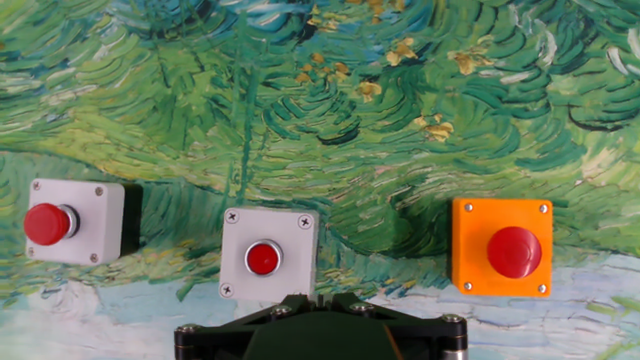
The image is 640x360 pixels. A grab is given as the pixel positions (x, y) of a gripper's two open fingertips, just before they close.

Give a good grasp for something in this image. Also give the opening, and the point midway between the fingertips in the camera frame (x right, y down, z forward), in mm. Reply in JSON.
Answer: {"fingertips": [[59, 170], [71, 271]], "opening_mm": 88, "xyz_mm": [-225, 30, 395]}

